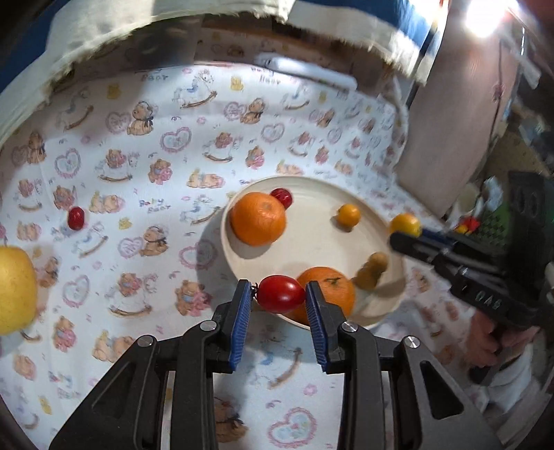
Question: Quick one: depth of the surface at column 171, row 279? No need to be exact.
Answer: 16 cm.

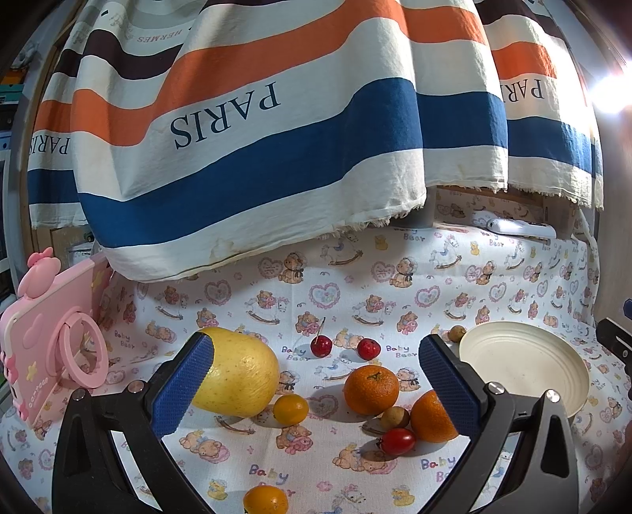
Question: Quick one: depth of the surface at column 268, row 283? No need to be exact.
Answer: 28 cm.

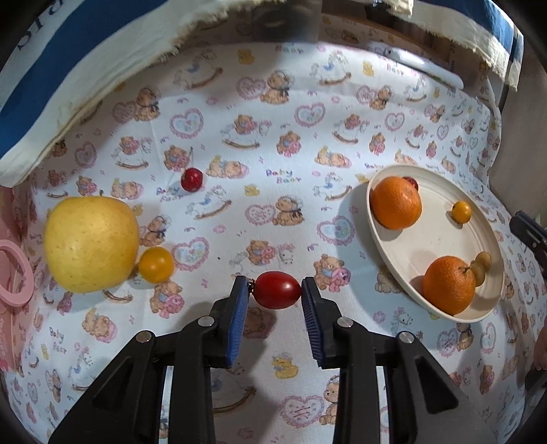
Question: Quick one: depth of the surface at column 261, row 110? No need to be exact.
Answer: 19 cm.

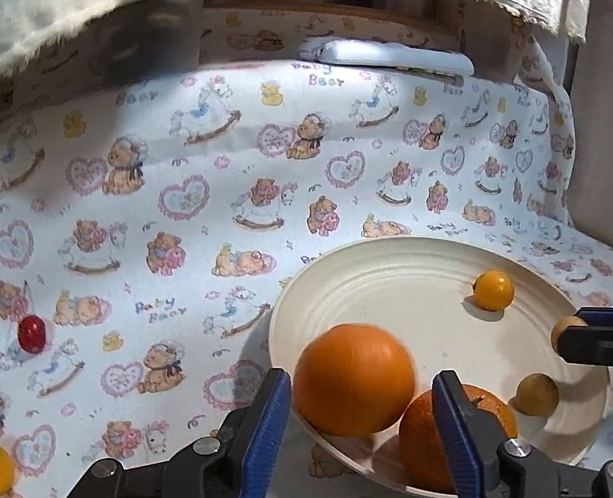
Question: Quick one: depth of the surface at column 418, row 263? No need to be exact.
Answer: 25 cm.

